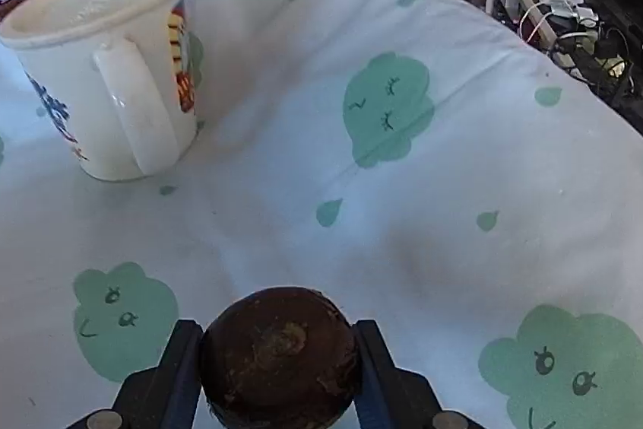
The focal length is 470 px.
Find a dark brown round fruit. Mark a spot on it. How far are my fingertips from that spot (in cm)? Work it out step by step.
Where the fingertips would meet: at (276, 342), depth ≈ 12.9 cm
Dark brown round fruit: at (278, 366), depth ≈ 10.1 cm
Ahead = object depth - fingertip depth = 10.1 - 12.9 = -2.8 cm
Right of the fingertips ≈ 0.0 cm
Down from the fingertips ≈ -0.2 cm
Straight-line distance = sqrt(ahead^2 + right^2 + down^2) = sqrt((-2.8)^2 + 0.0^2 + (-0.2)^2) = 2.8 cm
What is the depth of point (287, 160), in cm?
22.6
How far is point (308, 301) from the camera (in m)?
0.11
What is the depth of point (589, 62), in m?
0.91
